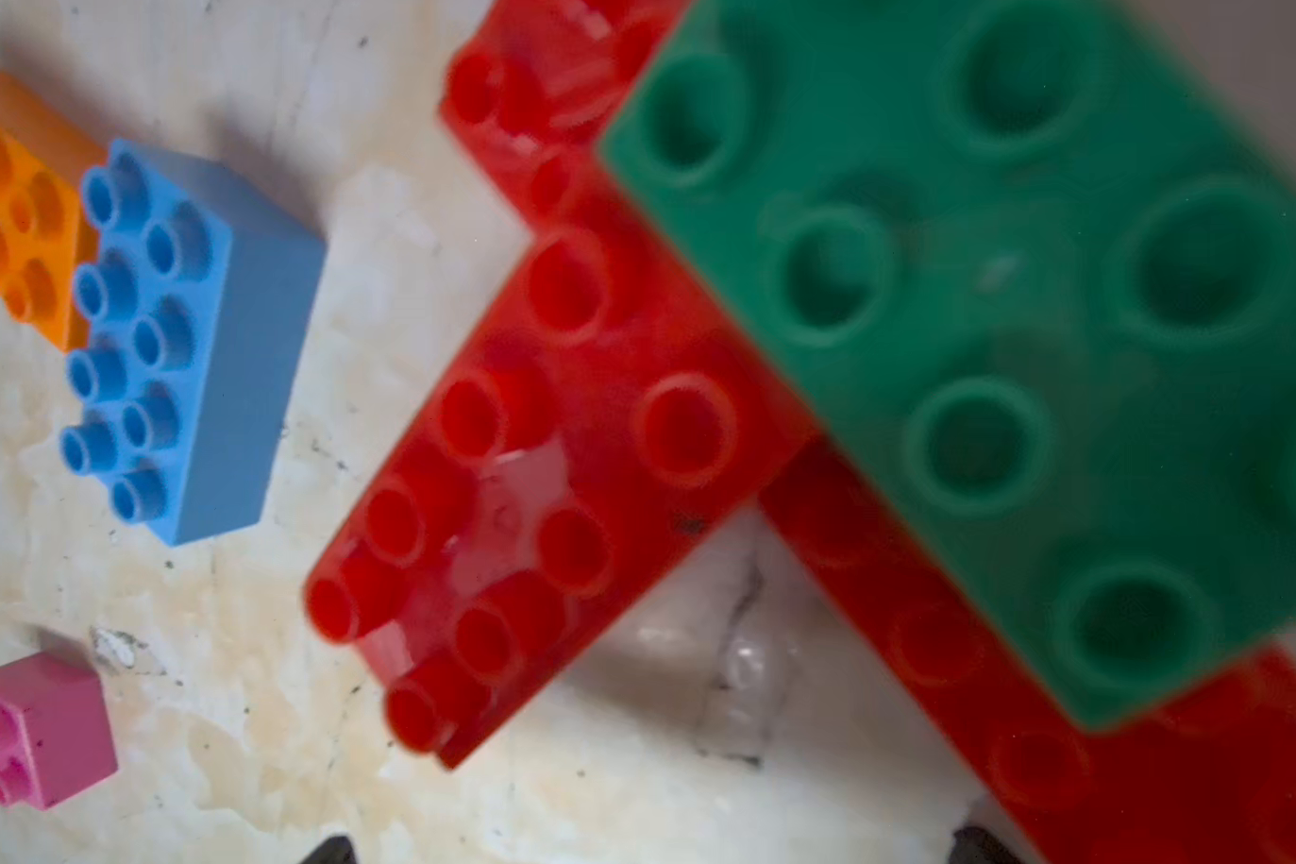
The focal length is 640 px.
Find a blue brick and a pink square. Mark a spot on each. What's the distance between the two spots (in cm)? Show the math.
Blue brick: pixel (192, 294), depth ≈ 11.2 cm
Pink square: pixel (28, 710), depth ≈ 17.6 cm
Offset in the image plane ≈ 12.5 cm
Depth offset = 17.6 − 11.2 = 6.4 cm
Straight-line distance = √(offset in the image plane² + depth offset²) = √(12.5² + 6.4²) = 14.0 cm
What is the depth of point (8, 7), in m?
0.146
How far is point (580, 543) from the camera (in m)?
0.071
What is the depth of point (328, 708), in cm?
15.2
